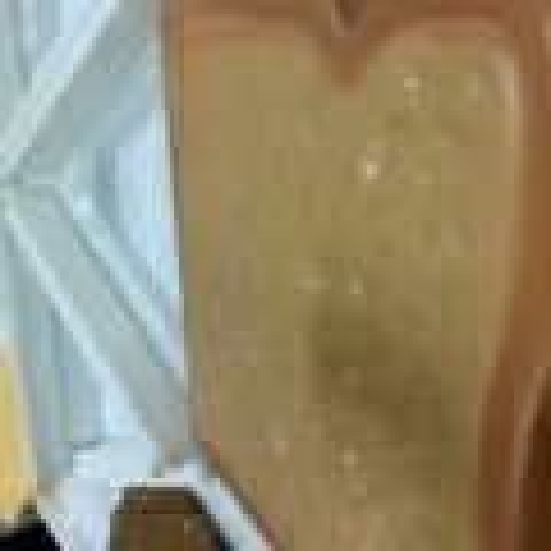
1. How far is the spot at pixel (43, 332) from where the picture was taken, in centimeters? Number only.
18.9
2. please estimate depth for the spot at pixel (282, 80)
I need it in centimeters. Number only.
7.8
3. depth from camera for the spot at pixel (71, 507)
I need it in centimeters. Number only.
24.4
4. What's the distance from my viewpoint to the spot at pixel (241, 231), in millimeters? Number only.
94
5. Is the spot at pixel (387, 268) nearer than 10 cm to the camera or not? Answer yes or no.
Yes.
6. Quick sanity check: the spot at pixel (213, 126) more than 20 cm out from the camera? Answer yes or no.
No.
